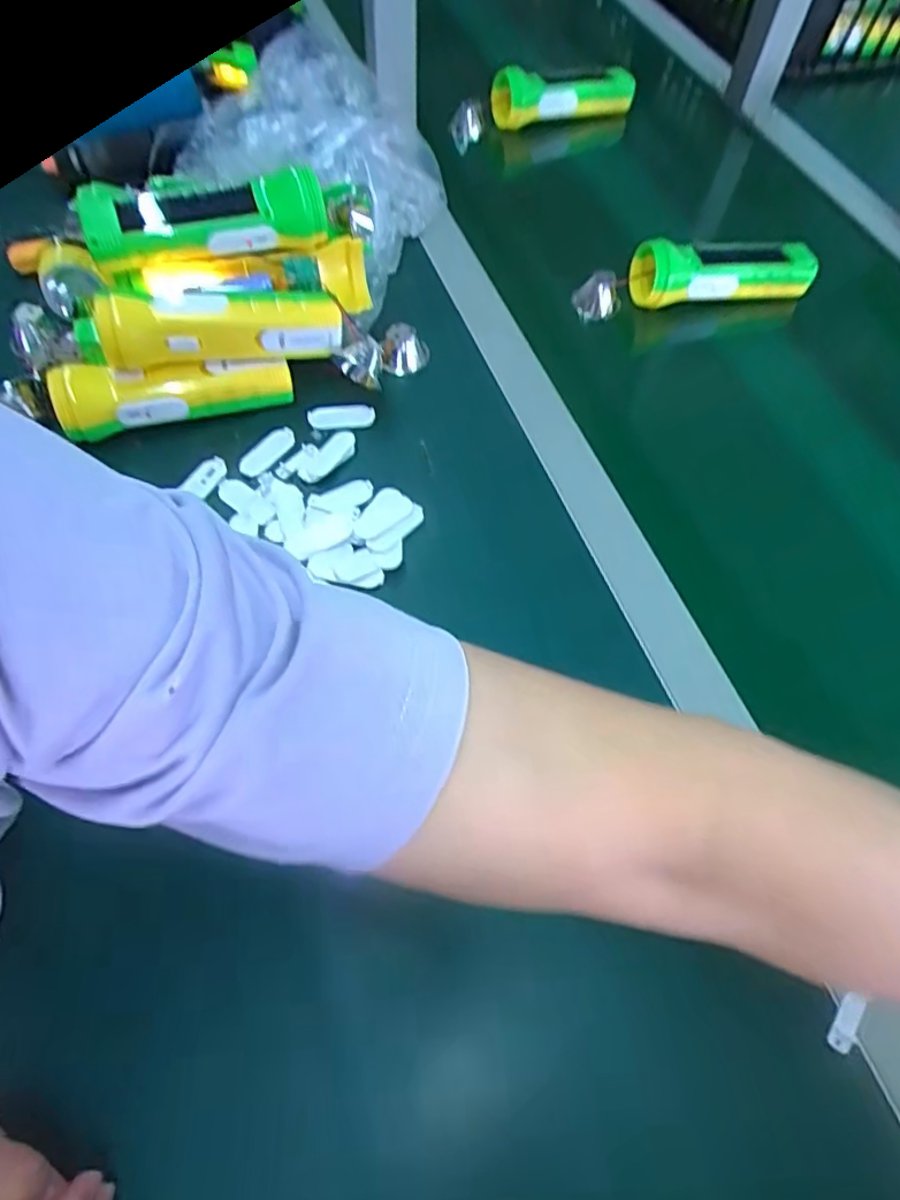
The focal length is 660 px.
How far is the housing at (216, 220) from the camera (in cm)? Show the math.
Endpoints: (76, 223), (325, 204)
Physical span ≈ 17.4 cm
Apparent span = sqrt((325 - 76)^2 + (223 - 204)^2) = 250 px
Distance = focal length * physical span / apparent span = 660 * 17.4 / 250 = 45.9 cm
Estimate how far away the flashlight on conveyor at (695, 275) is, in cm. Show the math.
Endpoints: (572, 294), (819, 267)
Physical span ≈ 22.7 cm
Apparent span = sqrt((819 - 572)^2 + (294 - 267)^2) = 248 px
Distance = focal length * physical span / apparent span = 660 * 22.7 / 248 = 60.4 cm
